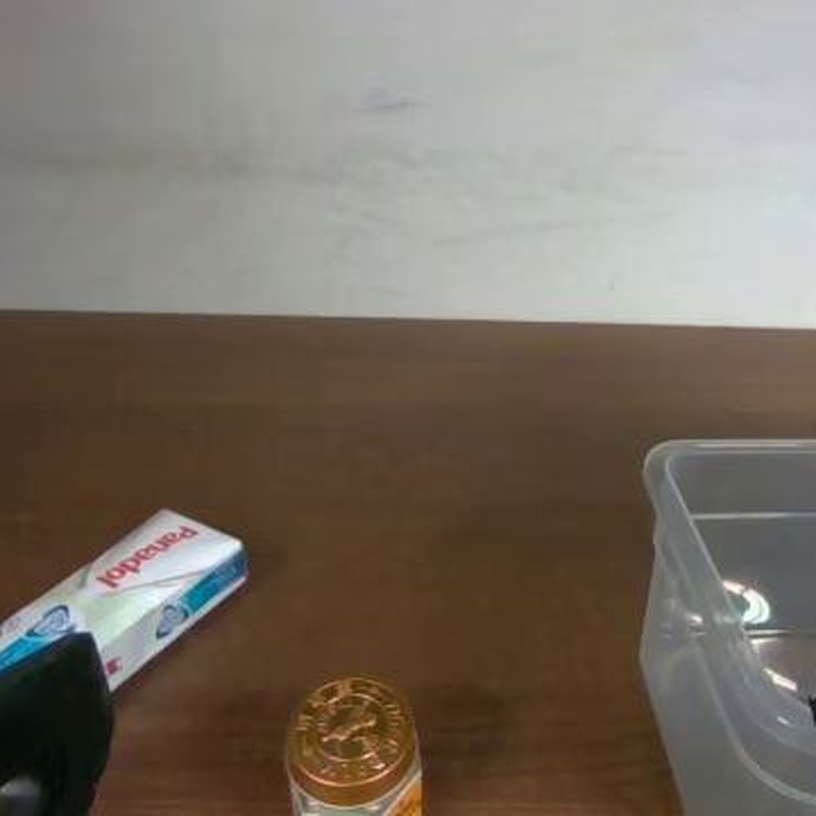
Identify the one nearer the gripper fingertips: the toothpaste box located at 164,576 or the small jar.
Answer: the small jar
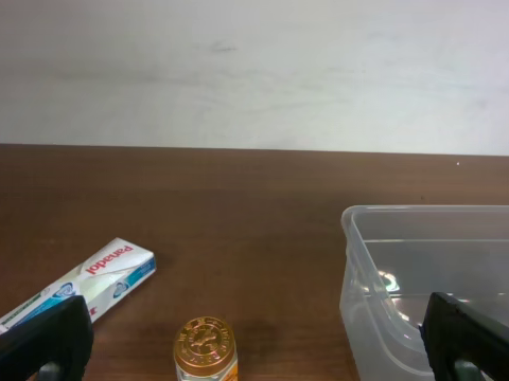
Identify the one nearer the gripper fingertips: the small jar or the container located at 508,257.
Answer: the small jar
